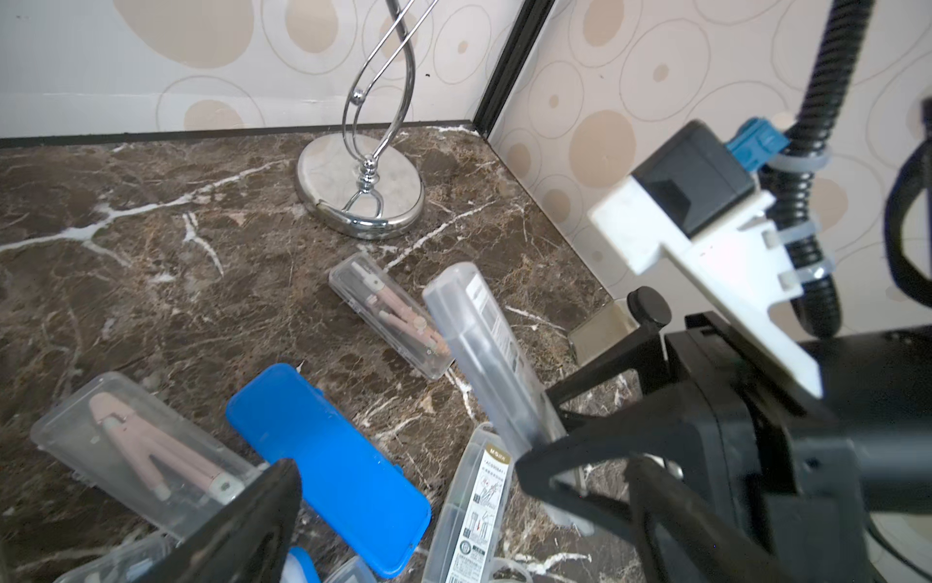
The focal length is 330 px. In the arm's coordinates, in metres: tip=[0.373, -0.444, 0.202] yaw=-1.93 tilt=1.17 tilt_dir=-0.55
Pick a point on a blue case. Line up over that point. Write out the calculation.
Blue case: at (360, 494)
Spot straight below the gripper: (359, 523)
Error right in the picture: about -0.002 m
Error up in the picture: about 0.015 m
Picture right, in the arm's axes = (cos(yaw), sin(yaw)) = (cos(-1.93), sin(-1.93)) = (-0.352, -0.936)
Picture up, in the arm's axes = (-sin(yaw), cos(yaw)) = (0.936, -0.352)
Move = error right * picture right + error up * picture up = -0.002 * (-0.352, -0.936) + 0.015 * (0.936, -0.352) = (0.015, -0.003) m
Goal = tip + move = (0.373, -0.444) + (0.015, -0.003) = (0.388, -0.447) m
Distance to move = sqrt(0.015^2 + (-0.003)^2) = 0.015 m
Lined up to begin with (within 0.02 m)? 0.015 < 0.02, so yes
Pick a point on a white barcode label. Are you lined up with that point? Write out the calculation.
White barcode label: at (471, 553)
Spot straight below the gripper: (359, 523)
Error right in the picture: about 0.080 m
Error up in the picture: about -0.014 m
Picture right, in the arm's axes = (cos(yaw), sin(yaw)) = (cos(-1.93), sin(-1.93)) = (-0.352, -0.936)
Picture up, in the arm's axes = (-sin(yaw), cos(yaw)) = (0.936, -0.352)
Move = error right * picture right + error up * picture up = 0.080 * (-0.352, -0.936) + (-0.014) * (0.936, -0.352) = (-0.041, -0.070) m
Goal = tip + move = (0.373, -0.444) + (-0.041, -0.070) = (0.332, -0.514) m
Distance to move = sqrt((-0.041)^2 + (-0.070)^2) = 0.081 m
Lined up (within 0.02 m)? 0.081 >= 0.02, so no
